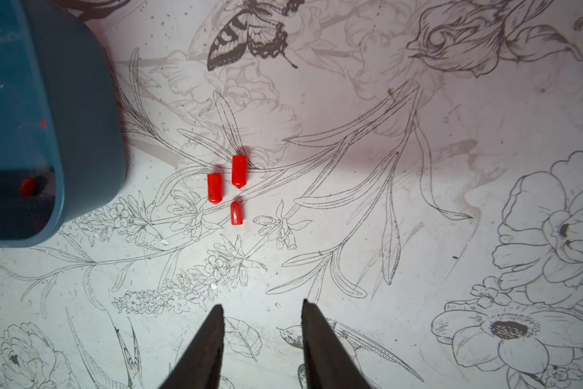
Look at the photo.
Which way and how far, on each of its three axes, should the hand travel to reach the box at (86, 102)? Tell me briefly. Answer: You'd move 4.8 inches left, 2.8 inches up and 3.7 inches forward.
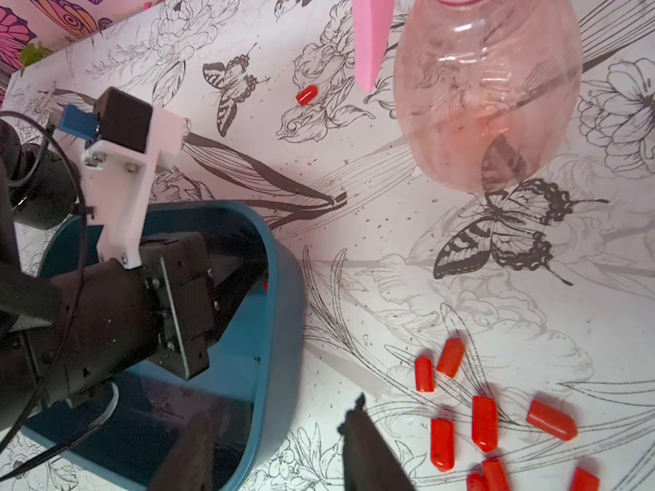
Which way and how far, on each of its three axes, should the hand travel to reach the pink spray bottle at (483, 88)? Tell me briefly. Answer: You'd move 3.3 inches right, 2.6 inches up and 3.9 inches forward.
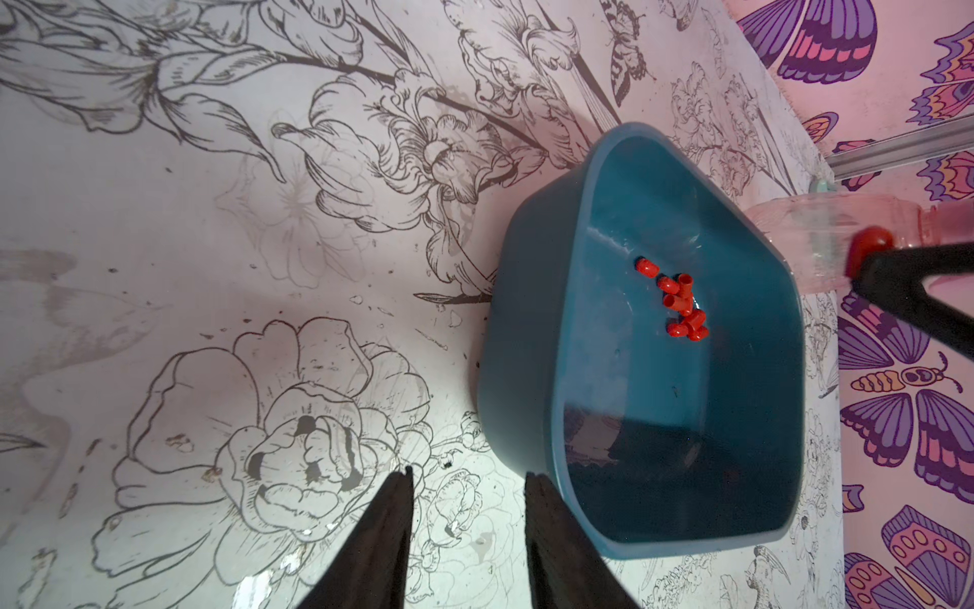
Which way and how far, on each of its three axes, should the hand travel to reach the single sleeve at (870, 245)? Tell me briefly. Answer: You'd move 12.2 inches right, 0.1 inches up and 7.5 inches forward.
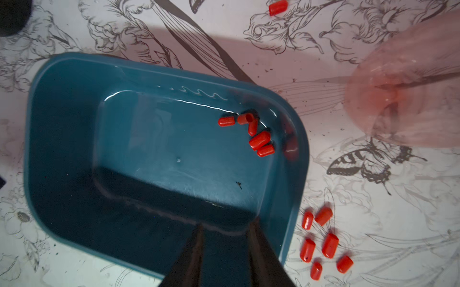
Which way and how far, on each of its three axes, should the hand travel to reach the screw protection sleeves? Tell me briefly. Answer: You'd move 1.4 inches right, 0.4 inches up and 3.6 inches forward.
